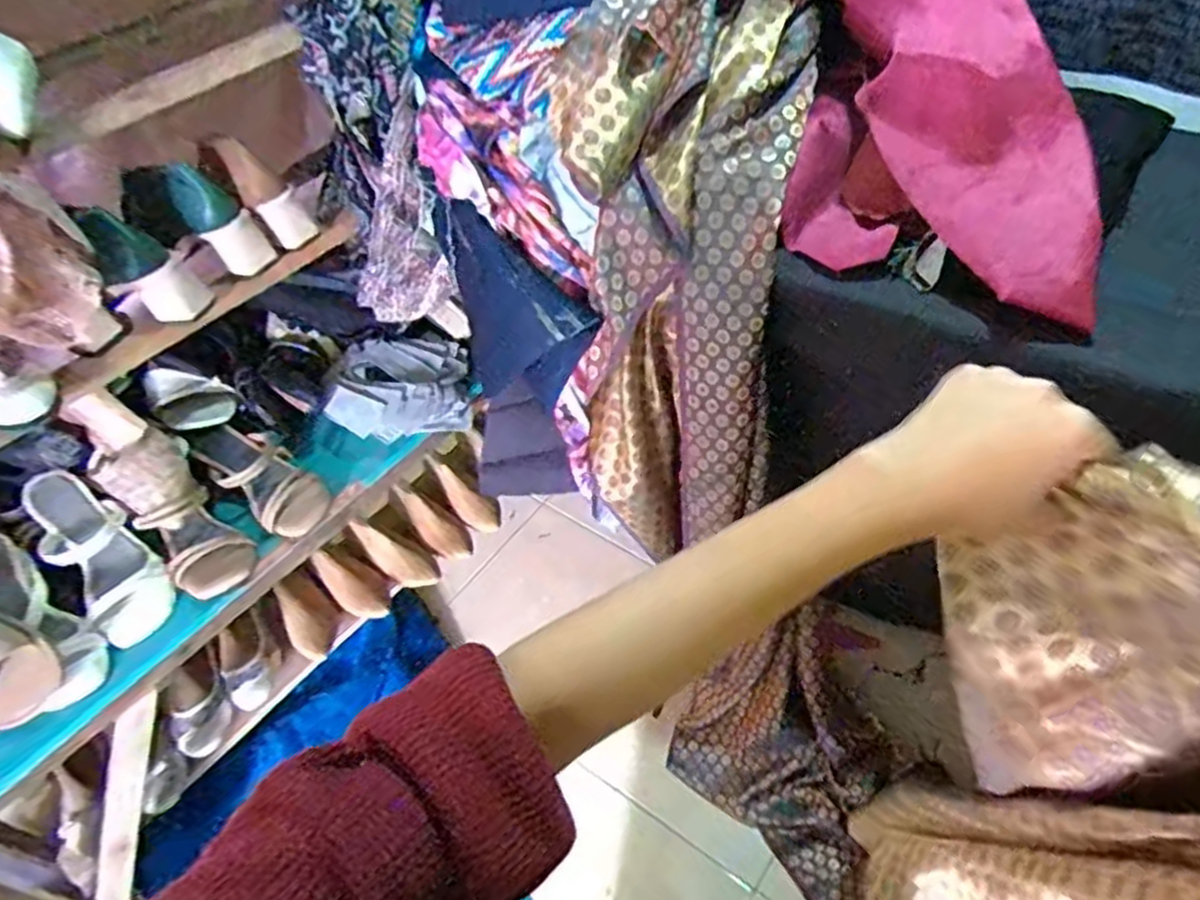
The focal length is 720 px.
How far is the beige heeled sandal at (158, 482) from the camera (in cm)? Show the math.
Edge pixels: (80, 394), (234, 587)
True size ~ 29.9 cm
Size in the image = sqrt((234 - 80)**2 + (587 - 394)**2) = 247 px
Distance = focal length * true size / size in the image = 720 * 29.9 / 247 = 87.2 cm
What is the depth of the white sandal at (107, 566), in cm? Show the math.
Edge pixels: (37, 475), (156, 630)
True size ~ 23.0 cm
Size in the image = sqrt((156 - 37)**2 + (630 - 475)**2) = 195 px
Distance = focal length * true size / size in the image = 720 * 23.0 / 195 = 84.9 cm
